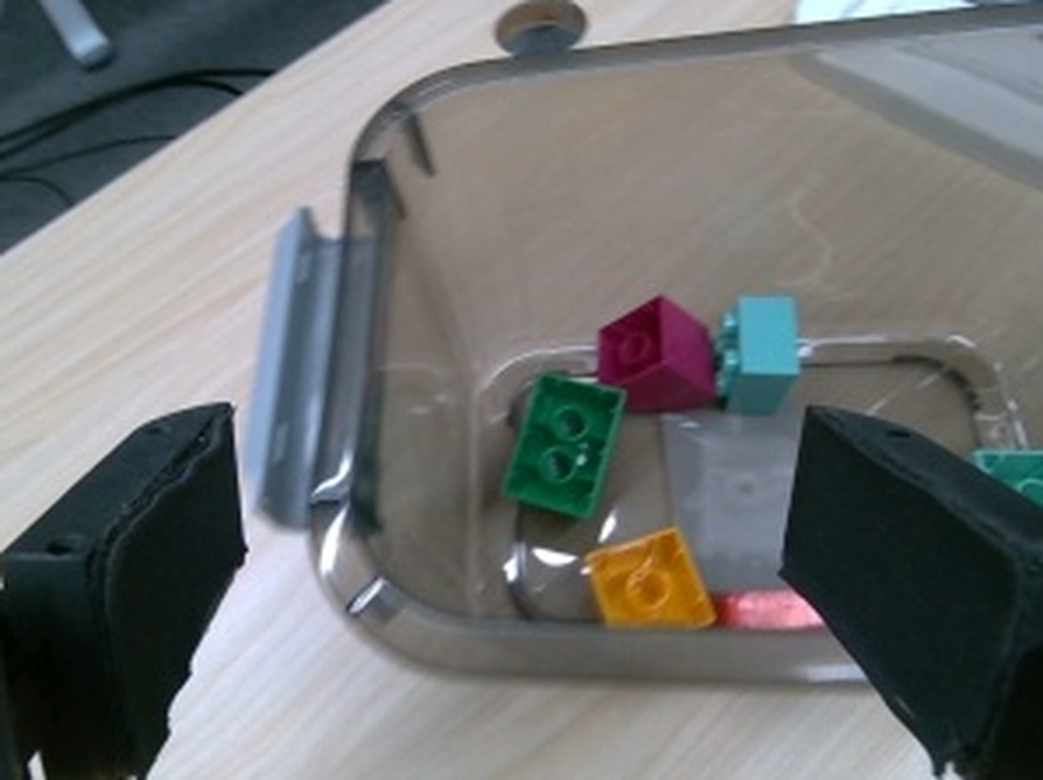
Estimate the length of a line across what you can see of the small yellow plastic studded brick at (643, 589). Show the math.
Real size ≈ 3.2 cm
Edges: (601, 602), (698, 573)
Size in pixels = sqrt((698 - 601)^2 + (602 - 573)^2) = 101 px
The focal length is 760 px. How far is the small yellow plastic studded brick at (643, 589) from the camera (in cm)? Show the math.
Depth = focal length * real size / size in pixels = 760 * 3.2 / 101 = 24.1 cm
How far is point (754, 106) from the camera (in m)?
0.214
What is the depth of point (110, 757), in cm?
6.9
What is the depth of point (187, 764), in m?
0.265
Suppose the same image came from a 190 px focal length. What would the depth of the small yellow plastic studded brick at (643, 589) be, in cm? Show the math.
Depth = focal length * real size / size in pixels = 190 * 3.2 / 101 = 6.0 cm
